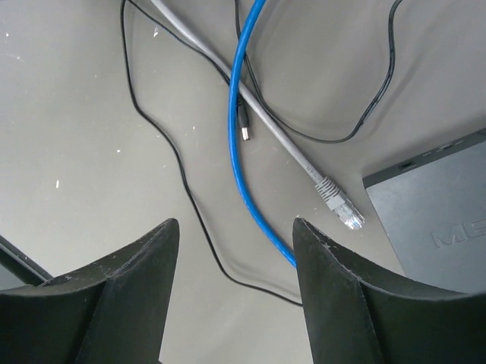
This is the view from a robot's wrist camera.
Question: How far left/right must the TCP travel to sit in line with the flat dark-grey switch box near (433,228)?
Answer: right: 123 mm

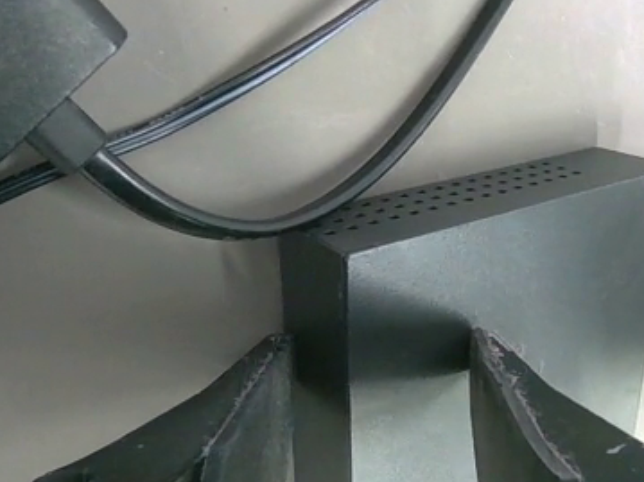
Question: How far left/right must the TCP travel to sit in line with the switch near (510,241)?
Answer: right: 27 mm

